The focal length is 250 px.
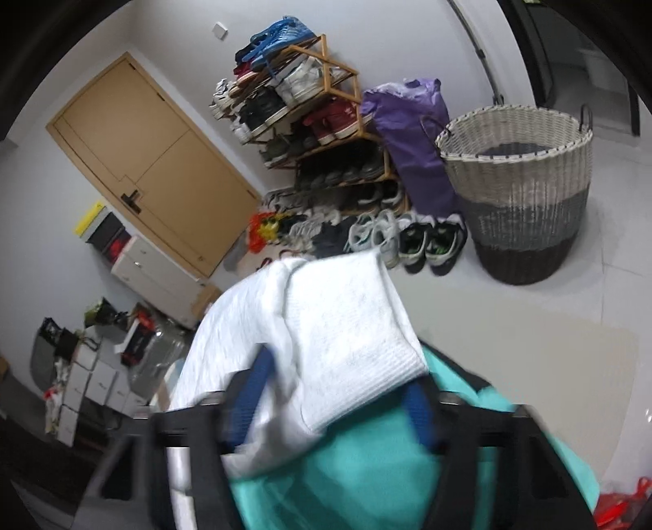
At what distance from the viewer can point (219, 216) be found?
1.990 meters

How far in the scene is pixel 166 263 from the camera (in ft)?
4.223

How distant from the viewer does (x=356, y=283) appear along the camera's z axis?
11.9 cm

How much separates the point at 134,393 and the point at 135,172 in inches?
65.38

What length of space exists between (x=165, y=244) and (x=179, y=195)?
0.422m

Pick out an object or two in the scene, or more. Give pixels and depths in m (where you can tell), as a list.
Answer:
- wicker laundry basket (521, 195)
- shoe rack (309, 101)
- purple bag (407, 134): 0.657 m
- teal garment (367, 481)

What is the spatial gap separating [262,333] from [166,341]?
4.731ft

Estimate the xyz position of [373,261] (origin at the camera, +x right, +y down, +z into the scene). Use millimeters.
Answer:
(19, -10, 123)

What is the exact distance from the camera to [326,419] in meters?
0.086

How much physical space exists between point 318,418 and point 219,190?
7.427ft

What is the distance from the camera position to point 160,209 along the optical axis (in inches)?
63.63

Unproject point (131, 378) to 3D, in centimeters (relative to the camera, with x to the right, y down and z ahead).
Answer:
(-133.4, 63.4, 115.6)

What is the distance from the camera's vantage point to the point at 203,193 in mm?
1839

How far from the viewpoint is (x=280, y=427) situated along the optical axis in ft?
0.310

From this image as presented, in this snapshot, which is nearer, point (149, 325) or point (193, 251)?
point (149, 325)

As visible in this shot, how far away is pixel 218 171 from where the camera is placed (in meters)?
1.872

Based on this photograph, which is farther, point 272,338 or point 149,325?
point 149,325

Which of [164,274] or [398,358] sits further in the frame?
[164,274]
